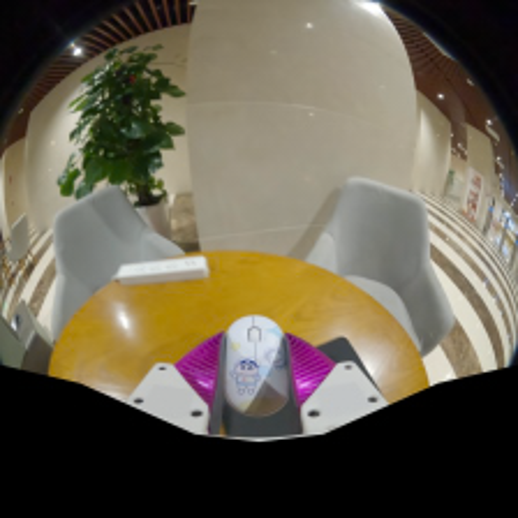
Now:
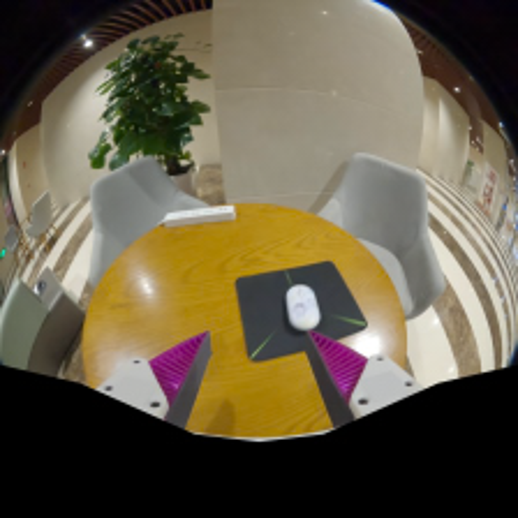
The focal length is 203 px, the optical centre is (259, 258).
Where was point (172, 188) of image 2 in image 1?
[138, 224]
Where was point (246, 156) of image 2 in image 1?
[222, 185]
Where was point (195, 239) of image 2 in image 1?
[155, 307]
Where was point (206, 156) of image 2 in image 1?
[181, 183]
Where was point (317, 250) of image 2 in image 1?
[325, 321]
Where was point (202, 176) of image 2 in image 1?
[177, 206]
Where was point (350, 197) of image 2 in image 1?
[344, 230]
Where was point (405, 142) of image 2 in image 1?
[399, 161]
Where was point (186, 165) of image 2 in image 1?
[158, 195]
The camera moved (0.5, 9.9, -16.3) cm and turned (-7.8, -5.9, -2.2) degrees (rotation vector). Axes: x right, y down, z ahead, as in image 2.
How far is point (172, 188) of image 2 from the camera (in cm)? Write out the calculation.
Same point in image 1: (138, 224)
Lens distortion: too large to triangulate
Depth ≈ 109.1 cm
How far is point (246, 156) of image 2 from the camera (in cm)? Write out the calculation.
Same point in image 1: (222, 185)
Lens distortion: too large to triangulate
Depth ≈ 94.7 cm
